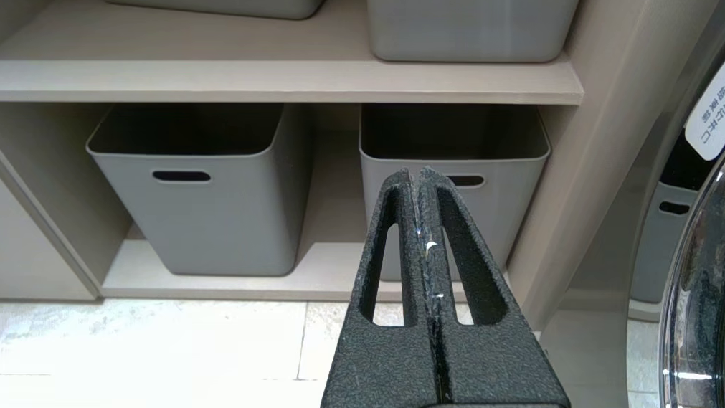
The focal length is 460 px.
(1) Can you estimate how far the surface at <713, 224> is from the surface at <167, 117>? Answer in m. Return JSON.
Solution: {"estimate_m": 0.783}
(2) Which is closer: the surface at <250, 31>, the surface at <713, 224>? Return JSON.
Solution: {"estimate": "surface at <713, 224>"}
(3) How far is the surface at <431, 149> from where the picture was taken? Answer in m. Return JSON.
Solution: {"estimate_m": 0.880}
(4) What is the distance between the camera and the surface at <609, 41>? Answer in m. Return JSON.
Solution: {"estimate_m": 0.458}
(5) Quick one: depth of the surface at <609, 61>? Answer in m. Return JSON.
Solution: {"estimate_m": 0.462}
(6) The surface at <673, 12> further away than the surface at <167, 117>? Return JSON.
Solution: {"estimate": false}
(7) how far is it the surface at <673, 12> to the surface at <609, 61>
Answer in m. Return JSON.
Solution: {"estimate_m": 0.077}
